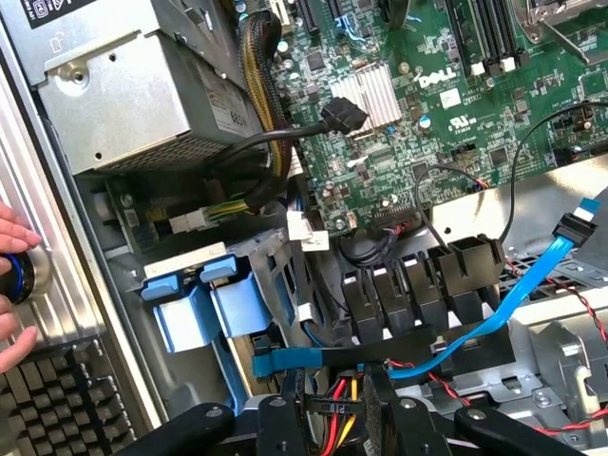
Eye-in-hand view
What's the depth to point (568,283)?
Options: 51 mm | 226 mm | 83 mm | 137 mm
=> 226 mm
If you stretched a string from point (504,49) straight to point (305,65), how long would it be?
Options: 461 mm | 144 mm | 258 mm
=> 144 mm
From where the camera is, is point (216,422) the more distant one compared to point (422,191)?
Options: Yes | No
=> No
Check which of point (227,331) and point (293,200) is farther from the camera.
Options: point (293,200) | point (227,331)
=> point (293,200)
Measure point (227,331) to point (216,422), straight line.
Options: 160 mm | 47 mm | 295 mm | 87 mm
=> 87 mm
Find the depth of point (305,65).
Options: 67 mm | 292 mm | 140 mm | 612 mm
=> 292 mm
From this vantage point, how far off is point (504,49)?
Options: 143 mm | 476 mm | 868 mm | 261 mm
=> 261 mm
